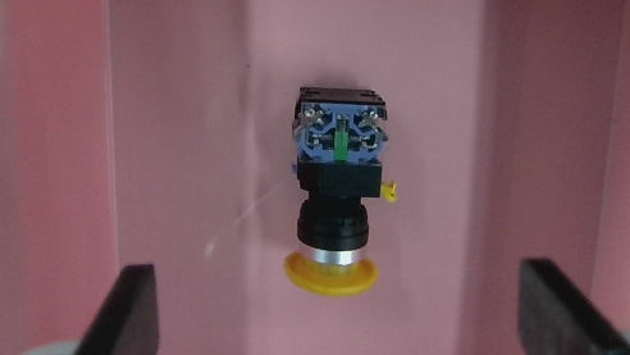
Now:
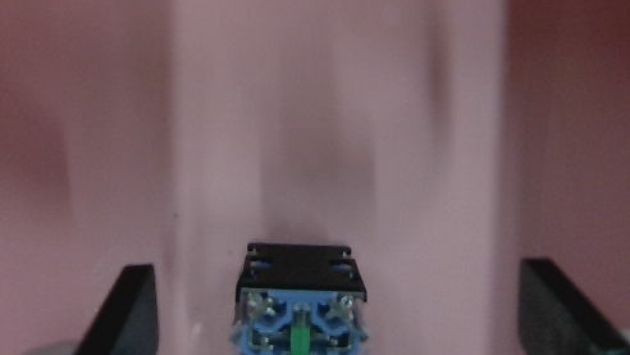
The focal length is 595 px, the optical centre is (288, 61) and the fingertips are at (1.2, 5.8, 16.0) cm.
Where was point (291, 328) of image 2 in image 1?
[335, 132]
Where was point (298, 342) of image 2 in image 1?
[340, 141]
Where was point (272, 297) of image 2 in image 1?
[322, 109]
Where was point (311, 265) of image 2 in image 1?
[348, 95]
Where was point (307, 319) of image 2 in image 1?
[346, 125]
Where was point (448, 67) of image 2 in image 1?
out of view
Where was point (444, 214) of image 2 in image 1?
[443, 68]
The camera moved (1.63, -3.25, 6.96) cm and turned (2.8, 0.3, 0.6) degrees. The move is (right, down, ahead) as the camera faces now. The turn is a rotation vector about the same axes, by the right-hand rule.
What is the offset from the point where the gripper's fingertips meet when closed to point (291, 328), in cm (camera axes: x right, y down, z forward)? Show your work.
In image 1: (335, 132)
Lens distortion: small
Corrected for the turn = (335, 132) rotated by (-2.8, -0.3, -0.6) degrees = (333, 161)
Shift in y = 161 - 328 = -167 px
Pixels from centre = 161 - 61 = 100 px
Depth = (focal length * move down - pixels from centre * move ahead) / shift = (595 * (-3.25) - 100 * 6.96) / (-167) = (-1933.75 - 696) / (-167) = -2629.75 / (-167) = 15.7 cm
Right of the camera = (x - centre x) * depth / focal length = (291 - 288) * 15.7 / 595 = 0.1 cm
Down from the camera = (y - centre y) * depth / focal length = (328 - 61) * 15.7 / 595 = 7.0 cm
Offset = (right, down, depth) - fingertips = (0.1, 7.0, 15.7) - (1.2, 5.8, 16.0) = (-1.1, 1.2, -0.3) cm
Is that point where the fingertips would close? maybe
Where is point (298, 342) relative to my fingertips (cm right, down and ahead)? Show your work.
In image 1: (340, 141)
Lens distortion: small
Corrected for the turn = (340, 141) rotated by (-2.8, -0.3, -0.6) degrees = (338, 170)
Shift in y = 170 - 342 = -172 px
Pixels from centre = 170 - 61 = 109 px
Depth = (focal length * move down - pixels from centre * move ahead) / shift = (595 * (-3.25) - 109 * 6.96) / (-172) = (-1933.75 - 758.64) / (-172) = -2692.39 / (-172) = 15.7 cm
Right of the camera = (x - centre x) * depth / focal length = (298 - 288) * 15.7 / 595 = 0.3 cm
Down from the camera = (y - centre y) * depth / focal length = (342 - 61) * 15.7 / 595 = 7.4 cm
Offset = (right, down, depth) - fingertips = (0.3, 7.4, 15.7) - (1.2, 5.8, 16.0) = (-0.9, 1.6, -0.3) cm
Is that point where the fingertips would close? maybe
